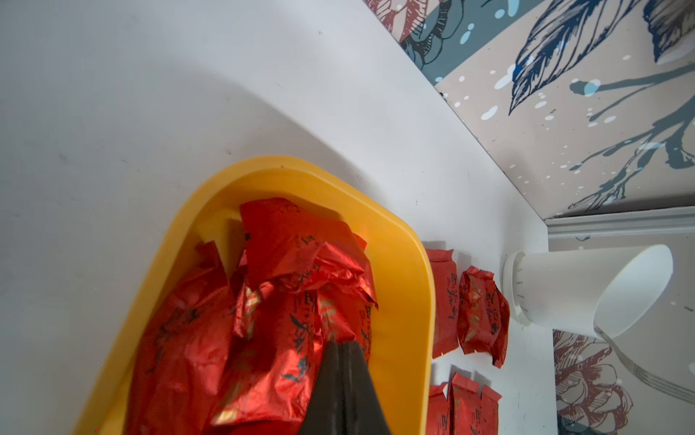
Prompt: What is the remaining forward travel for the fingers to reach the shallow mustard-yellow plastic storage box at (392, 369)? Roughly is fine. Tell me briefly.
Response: Estimated 0.05 m.

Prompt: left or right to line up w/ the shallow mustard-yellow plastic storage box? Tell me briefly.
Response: Right!

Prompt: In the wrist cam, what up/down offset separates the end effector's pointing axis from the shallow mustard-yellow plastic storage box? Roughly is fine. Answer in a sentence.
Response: Shift 0.09 m down to line up.

